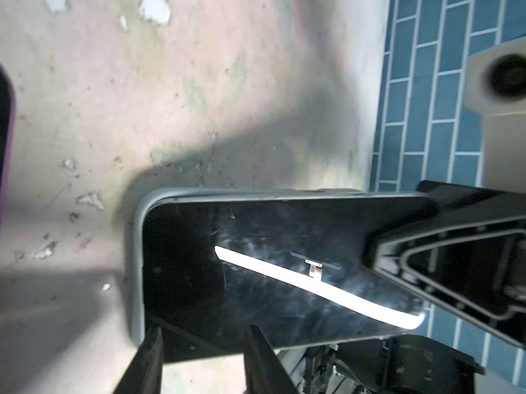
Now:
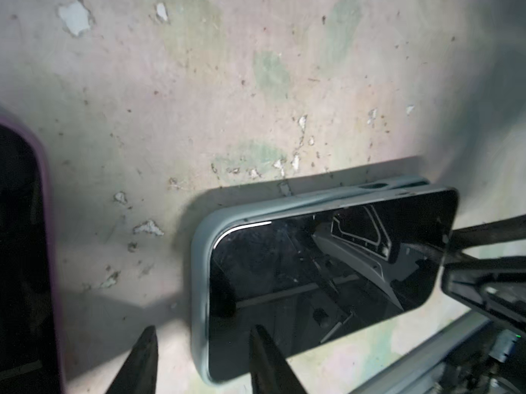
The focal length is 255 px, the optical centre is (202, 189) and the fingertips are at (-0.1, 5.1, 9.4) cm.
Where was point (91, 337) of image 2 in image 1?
[14, 320]
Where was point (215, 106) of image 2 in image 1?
[155, 106]
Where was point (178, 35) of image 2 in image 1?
[134, 44]
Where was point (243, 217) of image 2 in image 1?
[182, 193]
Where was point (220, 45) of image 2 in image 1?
[162, 63]
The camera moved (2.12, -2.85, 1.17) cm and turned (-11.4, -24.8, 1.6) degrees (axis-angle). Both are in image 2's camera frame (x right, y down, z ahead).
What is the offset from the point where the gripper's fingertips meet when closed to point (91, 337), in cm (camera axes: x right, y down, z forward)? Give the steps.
Same point in image 1: (14, 320)
Lens distortion: small
Corrected for the turn = (14, 320) rotated by (11.4, 24.8, -1.6) degrees = (159, 247)
Parallax in y = 247 - 337 = -90 px
Pixels from centre = 247 - 189 = 58 px
Depth = (focal length * move down - pixels from centre * move ahead) / parallax = (255 * (-2.85) - 58 * 1.17) / (-90) = (-726.75 - 67.86) / (-90) = -794.61 / (-90) = 8.8 cm
Right of the camera ≈ -3.8 cm
Down from the camera ≈ 4.8 cm
Offset = (right, down, depth) - fingertips = (-3.8, 4.8, 8.8) - (-0.1, 5.1, 9.4) = (-3.7, -0.3, -0.6) cm
Between the fingers? maybe
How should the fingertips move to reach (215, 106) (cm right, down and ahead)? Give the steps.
Same point in image 1: (155, 106)
Lens distortion: small
Corrected for the turn = (155, 106) rotated by (11.4, 24.8, -1.6) degrees = (265, 43)
Parallax in y = 43 - 106 = -63 px
Pixels from centre = 43 - 189 = -146 px
Depth = (focal length * move down - pixels from centre * move ahead) / parallax = (255 * (-2.85) - (-146) * 1.17) / (-63) = (-726.75 - (-170.82)) / (-63) = -555.93 / (-63) = 8.8 cm
Right of the camera ≈ 0.4 cm
Down from the camera ≈ -2.7 cm
Offset = (right, down, depth) - fingertips = (0.4, -2.7, 8.8) - (-0.1, 5.1, 9.4) = (0.5, -7.8, -0.6) cm
Between the fingers? no
